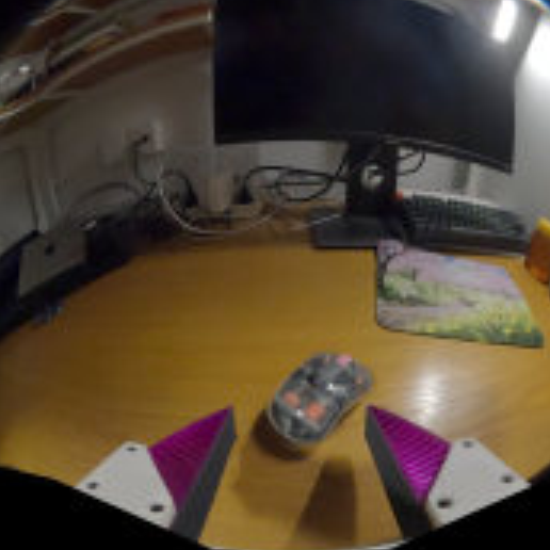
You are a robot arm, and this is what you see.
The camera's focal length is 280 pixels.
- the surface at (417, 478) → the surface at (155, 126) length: 75.4 centimeters
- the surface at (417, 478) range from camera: 7.1 centimeters
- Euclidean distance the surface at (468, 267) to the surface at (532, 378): 24.6 centimeters
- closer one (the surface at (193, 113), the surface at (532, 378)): the surface at (532, 378)
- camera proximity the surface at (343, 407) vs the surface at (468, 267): the surface at (343, 407)
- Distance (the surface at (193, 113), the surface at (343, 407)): 68.6 centimeters
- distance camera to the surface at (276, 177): 65.9 centimeters
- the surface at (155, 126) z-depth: 56.9 centimeters
